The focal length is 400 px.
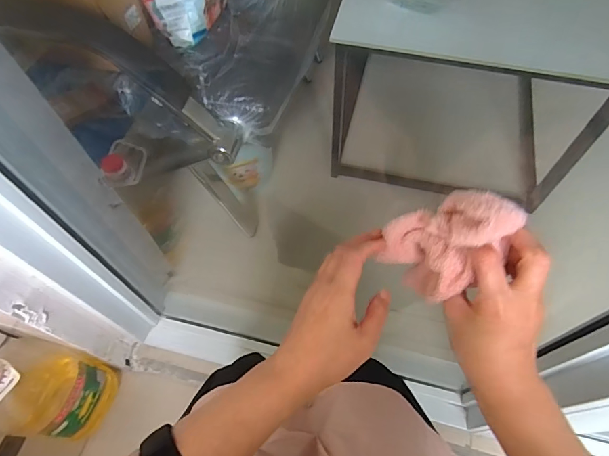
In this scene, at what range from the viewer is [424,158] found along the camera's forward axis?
134.5 cm

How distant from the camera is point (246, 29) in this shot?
2.694ft

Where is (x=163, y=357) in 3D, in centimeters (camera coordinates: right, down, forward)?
(-32.1, 29.7, 93.5)

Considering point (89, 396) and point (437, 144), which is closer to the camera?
point (89, 396)

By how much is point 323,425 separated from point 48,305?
1.531ft

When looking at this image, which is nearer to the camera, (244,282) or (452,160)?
(244,282)

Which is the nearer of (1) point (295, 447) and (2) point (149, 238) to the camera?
(1) point (295, 447)

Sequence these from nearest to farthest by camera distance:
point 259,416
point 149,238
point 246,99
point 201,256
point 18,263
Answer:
point 259,416 → point 18,263 → point 246,99 → point 149,238 → point 201,256

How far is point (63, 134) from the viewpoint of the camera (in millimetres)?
602

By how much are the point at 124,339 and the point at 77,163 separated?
414mm

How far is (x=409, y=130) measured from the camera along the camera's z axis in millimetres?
1347

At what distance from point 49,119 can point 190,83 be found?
0.836 feet

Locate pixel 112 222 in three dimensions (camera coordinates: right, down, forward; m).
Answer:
(-0.348, -0.009, 0.748)

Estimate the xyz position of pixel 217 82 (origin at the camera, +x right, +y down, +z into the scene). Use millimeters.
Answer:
(-162, -272, 758)

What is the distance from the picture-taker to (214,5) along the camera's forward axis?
2.711 ft

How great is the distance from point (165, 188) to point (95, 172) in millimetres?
233

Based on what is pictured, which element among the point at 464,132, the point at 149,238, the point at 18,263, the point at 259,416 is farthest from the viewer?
the point at 464,132

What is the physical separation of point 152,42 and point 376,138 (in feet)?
2.62

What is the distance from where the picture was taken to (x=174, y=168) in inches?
35.15

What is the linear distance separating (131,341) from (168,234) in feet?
0.83

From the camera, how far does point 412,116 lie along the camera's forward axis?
133.3cm

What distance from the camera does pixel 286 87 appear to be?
2.733ft

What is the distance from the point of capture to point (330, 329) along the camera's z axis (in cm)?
30.7
